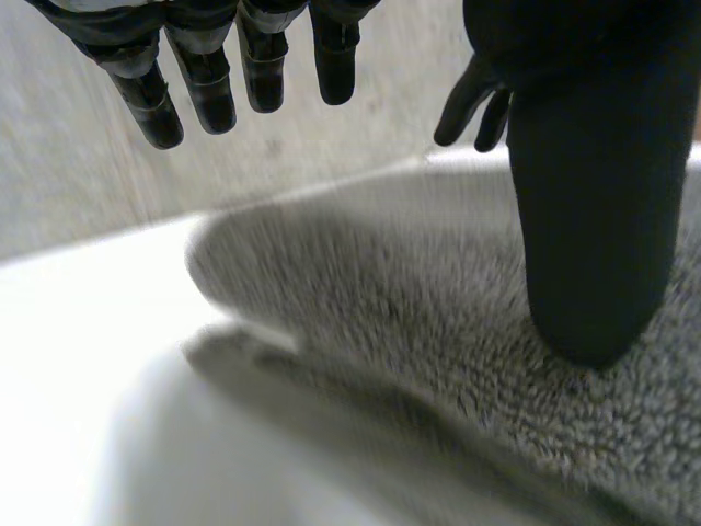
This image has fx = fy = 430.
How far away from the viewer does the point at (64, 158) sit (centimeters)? The point at (64, 158) sits about 52.3 centimeters away.
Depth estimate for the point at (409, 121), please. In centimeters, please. Roughly 80.7 centimeters from the viewpoint.
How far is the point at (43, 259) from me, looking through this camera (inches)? Roughly 20.0 inches from the viewpoint.
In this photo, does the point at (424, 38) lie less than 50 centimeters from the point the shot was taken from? No.
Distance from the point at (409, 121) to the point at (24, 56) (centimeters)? That's roughly 57.9 centimeters.
